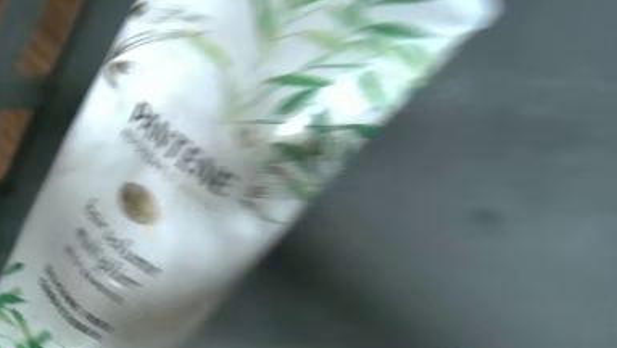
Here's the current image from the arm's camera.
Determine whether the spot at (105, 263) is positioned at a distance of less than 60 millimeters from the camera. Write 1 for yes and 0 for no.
0
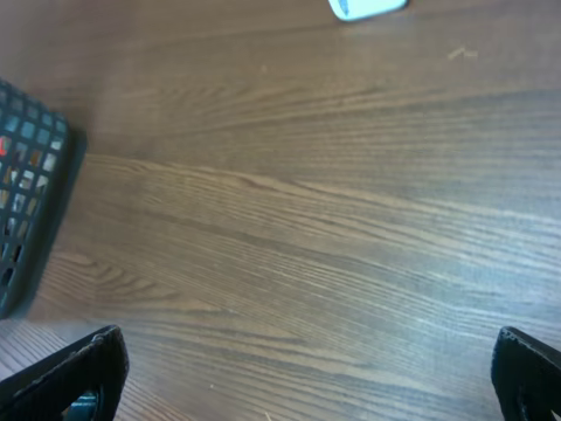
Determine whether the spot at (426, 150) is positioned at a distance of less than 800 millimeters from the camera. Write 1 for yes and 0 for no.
1
